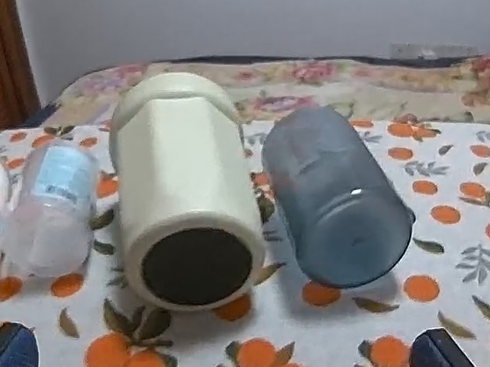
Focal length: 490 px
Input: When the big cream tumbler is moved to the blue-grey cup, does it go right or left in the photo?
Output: right
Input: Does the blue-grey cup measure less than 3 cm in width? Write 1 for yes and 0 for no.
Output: 0
